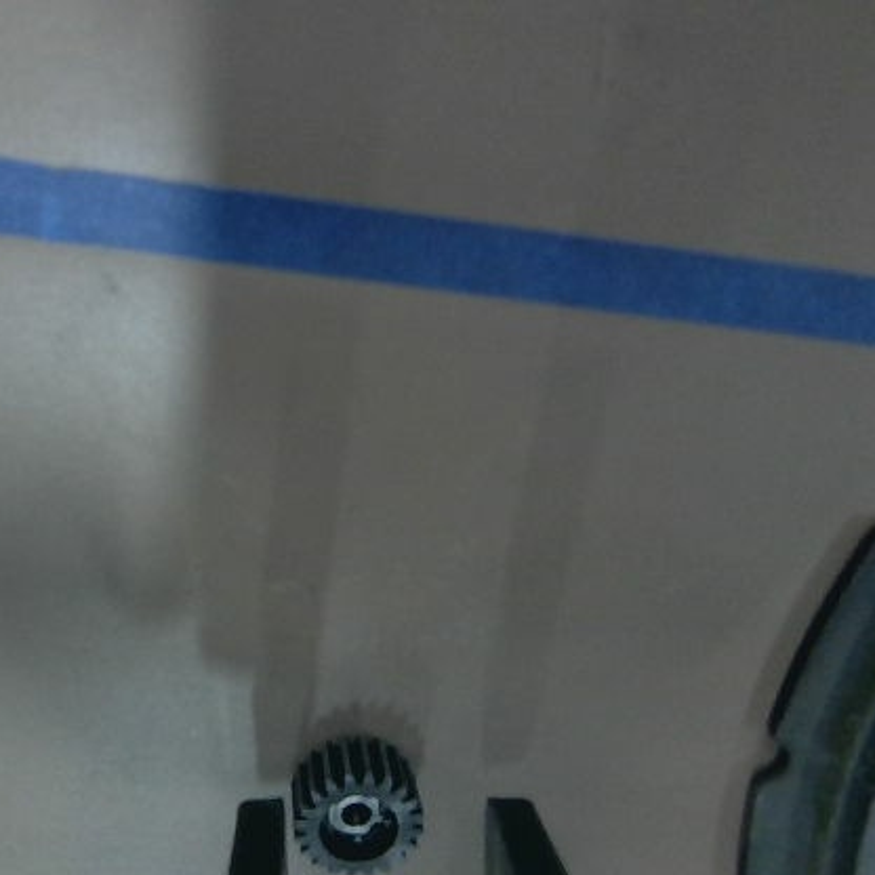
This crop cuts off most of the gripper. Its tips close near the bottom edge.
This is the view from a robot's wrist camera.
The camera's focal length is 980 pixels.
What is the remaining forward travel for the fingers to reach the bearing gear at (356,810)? 0.6cm
